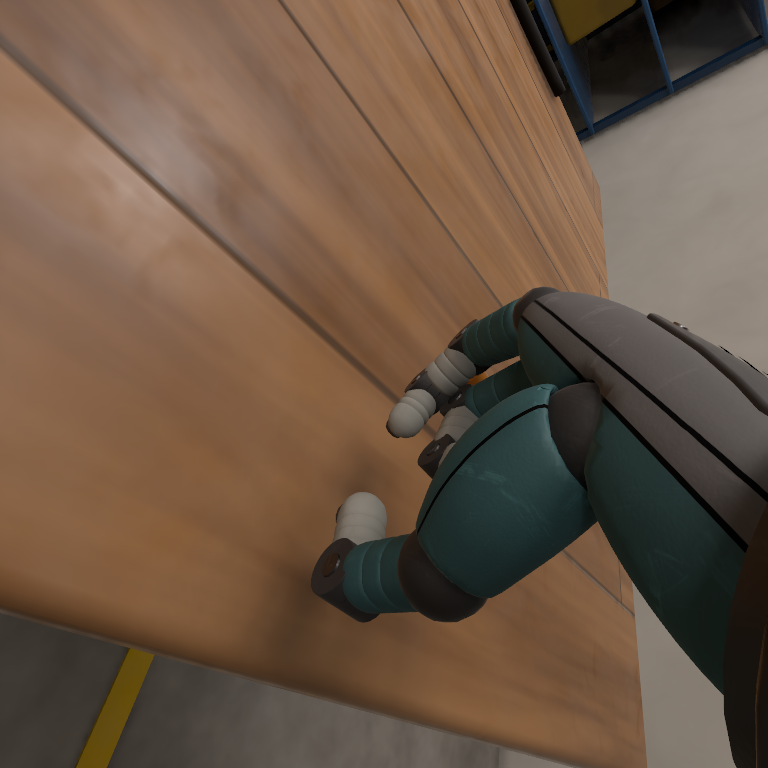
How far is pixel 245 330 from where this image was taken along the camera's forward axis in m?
0.167

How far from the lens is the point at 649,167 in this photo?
2917mm

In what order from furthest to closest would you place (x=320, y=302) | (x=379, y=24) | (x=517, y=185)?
(x=517, y=185)
(x=379, y=24)
(x=320, y=302)

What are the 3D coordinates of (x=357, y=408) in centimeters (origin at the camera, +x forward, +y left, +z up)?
(20.4, 1.1, -1.0)

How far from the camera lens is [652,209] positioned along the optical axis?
2702 millimetres

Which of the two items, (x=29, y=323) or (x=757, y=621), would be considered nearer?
(x=757, y=621)

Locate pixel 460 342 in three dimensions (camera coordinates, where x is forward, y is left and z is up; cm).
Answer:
(15.2, -2.4, 1.3)

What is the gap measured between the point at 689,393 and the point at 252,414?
130 mm

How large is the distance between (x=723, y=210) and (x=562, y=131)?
2298 mm

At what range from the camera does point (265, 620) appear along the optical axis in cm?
14.8

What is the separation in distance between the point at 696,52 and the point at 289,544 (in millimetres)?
4444

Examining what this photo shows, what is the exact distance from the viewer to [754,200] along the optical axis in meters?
2.316

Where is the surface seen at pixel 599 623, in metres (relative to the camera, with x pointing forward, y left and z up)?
(0.362, -0.162, -0.180)

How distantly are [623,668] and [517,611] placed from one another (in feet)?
0.608

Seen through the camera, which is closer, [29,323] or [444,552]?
[444,552]

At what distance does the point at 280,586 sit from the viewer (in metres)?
0.155

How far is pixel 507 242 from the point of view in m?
0.395

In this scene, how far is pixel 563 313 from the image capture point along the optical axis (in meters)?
0.096

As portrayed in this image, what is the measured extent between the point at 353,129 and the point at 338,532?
0.214 m

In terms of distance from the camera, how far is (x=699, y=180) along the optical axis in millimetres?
2607

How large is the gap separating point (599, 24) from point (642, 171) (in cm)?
113.4

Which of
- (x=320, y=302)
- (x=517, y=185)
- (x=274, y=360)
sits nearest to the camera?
(x=274, y=360)

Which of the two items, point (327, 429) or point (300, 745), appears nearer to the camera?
point (327, 429)
